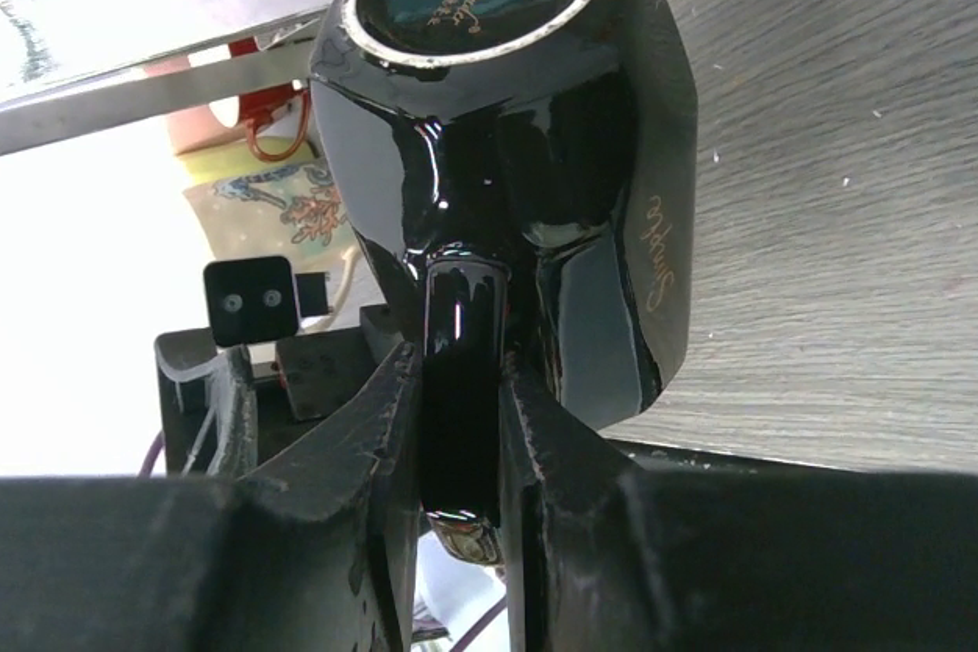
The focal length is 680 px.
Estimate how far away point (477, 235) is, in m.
0.120
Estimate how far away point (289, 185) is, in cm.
46.5
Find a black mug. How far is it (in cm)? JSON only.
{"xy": [508, 100], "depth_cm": 11.1}
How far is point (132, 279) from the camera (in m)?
0.765
